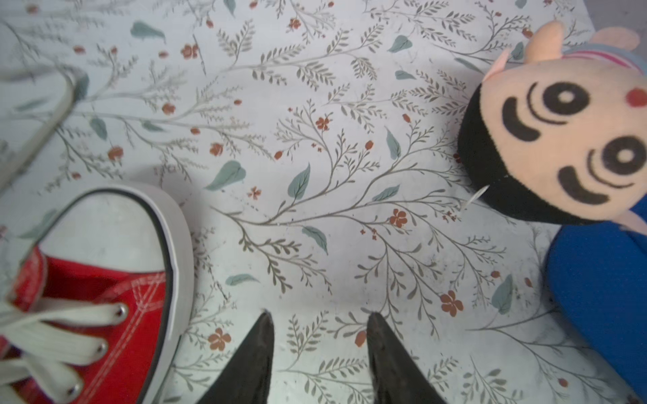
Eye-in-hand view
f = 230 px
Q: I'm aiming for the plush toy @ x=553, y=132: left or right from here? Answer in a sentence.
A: Measured against the claw, the plush toy @ x=553, y=132 lies right.
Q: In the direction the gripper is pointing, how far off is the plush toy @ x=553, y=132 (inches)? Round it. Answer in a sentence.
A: Only counting the approach direction, the plush toy @ x=553, y=132 is forward of the fingertip plane by 3 inches.
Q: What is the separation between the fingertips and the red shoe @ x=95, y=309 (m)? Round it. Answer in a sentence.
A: The Euclidean distance from the gripper fingertips to the red shoe @ x=95, y=309 is 0.12 metres.
